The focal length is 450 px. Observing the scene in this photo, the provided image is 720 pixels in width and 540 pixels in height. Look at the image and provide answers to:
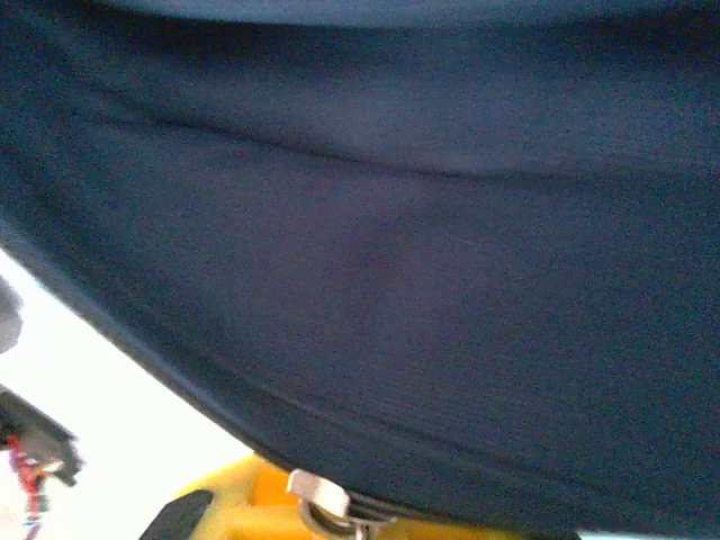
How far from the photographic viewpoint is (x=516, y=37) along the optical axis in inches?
3.75

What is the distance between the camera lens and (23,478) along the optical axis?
40.3cm

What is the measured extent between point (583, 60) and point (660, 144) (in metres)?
0.024

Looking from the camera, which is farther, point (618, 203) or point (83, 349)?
point (83, 349)

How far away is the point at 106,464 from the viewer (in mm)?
331

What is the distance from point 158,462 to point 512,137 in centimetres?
29.2

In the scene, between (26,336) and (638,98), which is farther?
(26,336)

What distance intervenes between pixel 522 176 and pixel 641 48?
0.032m

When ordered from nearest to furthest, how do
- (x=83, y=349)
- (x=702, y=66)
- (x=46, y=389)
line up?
1. (x=702, y=66)
2. (x=83, y=349)
3. (x=46, y=389)

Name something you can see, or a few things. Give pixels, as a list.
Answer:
- small metal ring [327, 527]

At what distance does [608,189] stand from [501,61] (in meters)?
0.037

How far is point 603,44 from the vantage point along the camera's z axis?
90mm

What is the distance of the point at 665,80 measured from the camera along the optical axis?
89 millimetres

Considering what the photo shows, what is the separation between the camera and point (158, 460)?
284mm

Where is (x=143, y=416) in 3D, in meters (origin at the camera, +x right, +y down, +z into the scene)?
(-0.130, 0.086, 0.264)

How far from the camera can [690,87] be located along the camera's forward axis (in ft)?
0.288

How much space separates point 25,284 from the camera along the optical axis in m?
0.259

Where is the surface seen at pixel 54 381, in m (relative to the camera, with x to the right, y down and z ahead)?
(-0.212, 0.075, 0.306)
